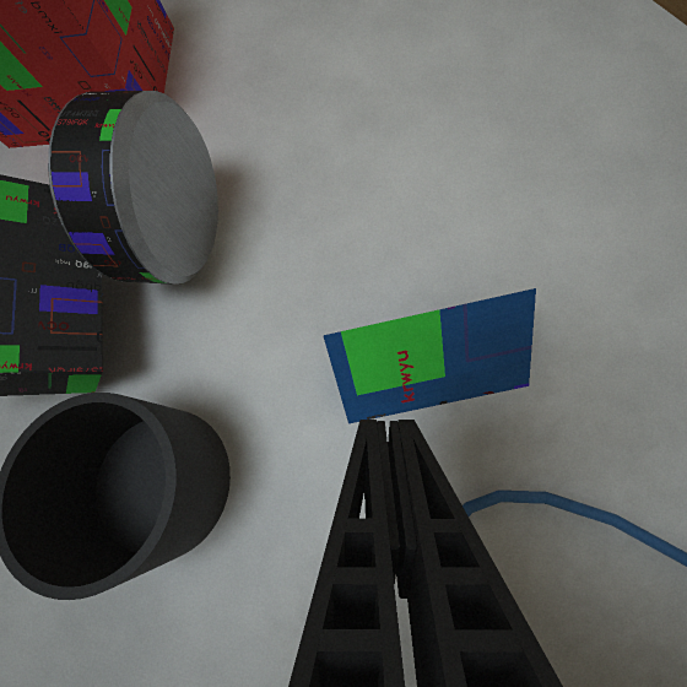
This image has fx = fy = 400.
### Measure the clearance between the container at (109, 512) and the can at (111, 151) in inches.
2.2

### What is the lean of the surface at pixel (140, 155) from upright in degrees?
0

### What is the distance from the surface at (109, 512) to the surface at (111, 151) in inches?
6.4

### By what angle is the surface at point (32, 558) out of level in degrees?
90

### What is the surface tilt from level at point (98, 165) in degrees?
21

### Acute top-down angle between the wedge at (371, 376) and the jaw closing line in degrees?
11

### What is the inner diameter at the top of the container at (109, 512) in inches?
2.5

